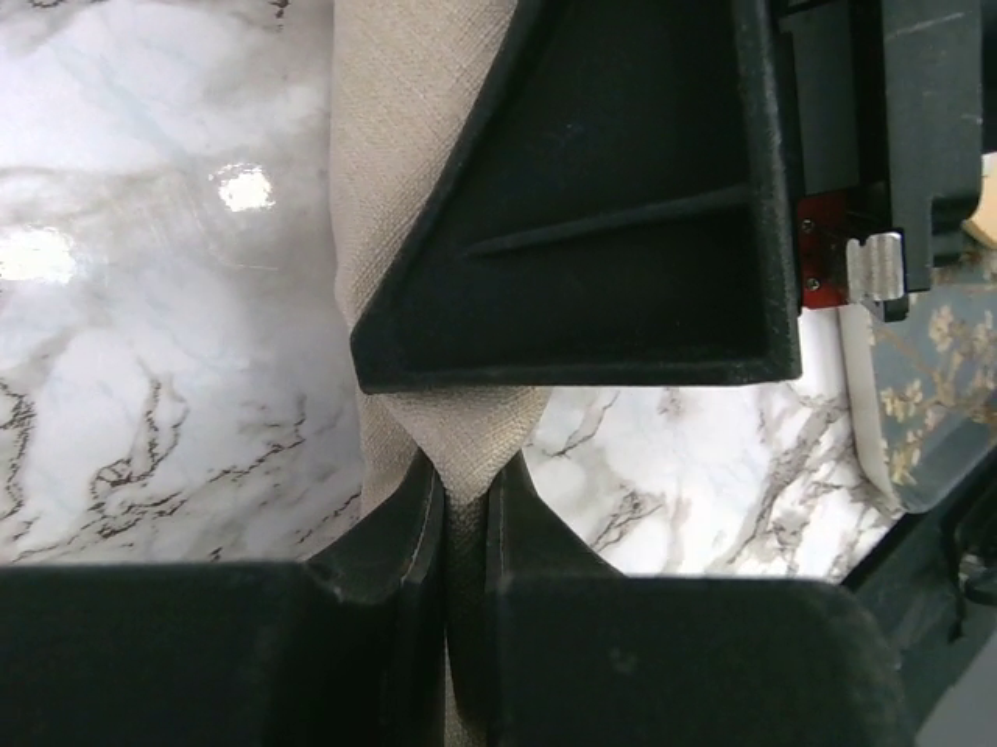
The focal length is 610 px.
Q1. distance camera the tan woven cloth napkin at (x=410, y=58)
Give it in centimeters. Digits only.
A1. 12.2

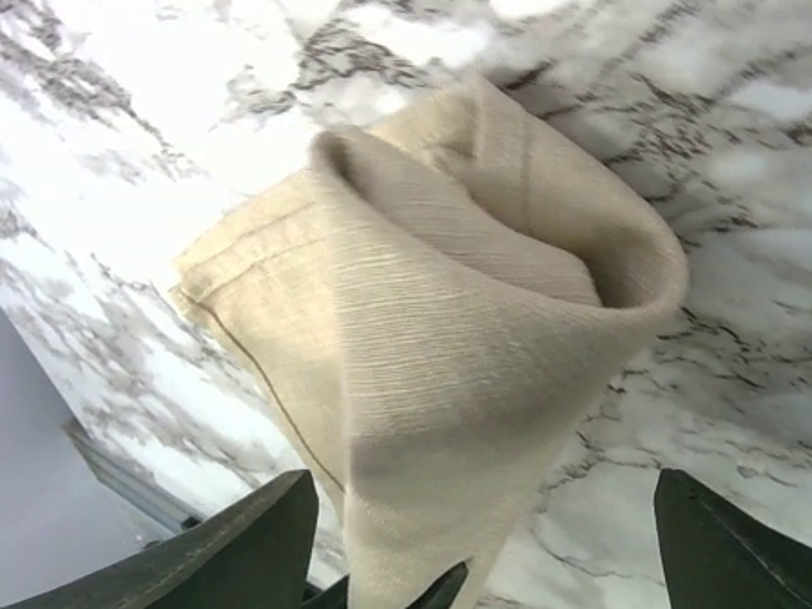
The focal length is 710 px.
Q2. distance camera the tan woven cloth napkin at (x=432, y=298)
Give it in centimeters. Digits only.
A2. 12.3

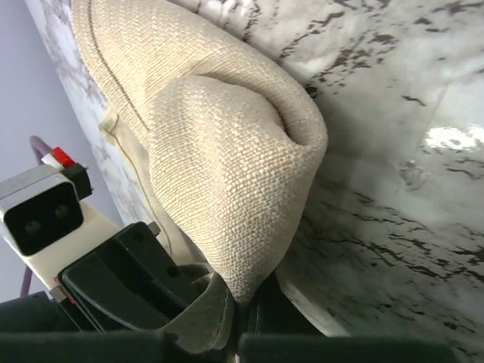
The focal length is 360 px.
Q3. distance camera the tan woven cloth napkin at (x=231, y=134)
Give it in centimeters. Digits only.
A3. 9.0

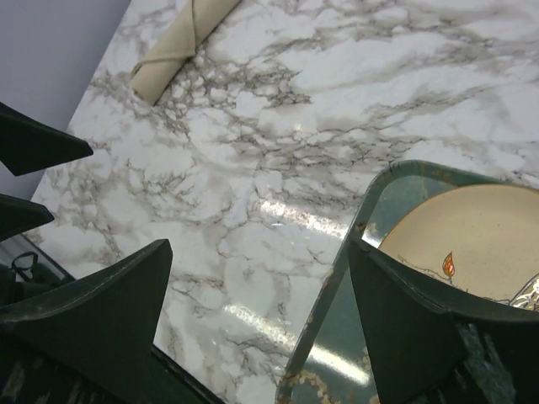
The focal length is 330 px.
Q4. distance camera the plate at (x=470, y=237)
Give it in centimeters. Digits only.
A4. 29.2

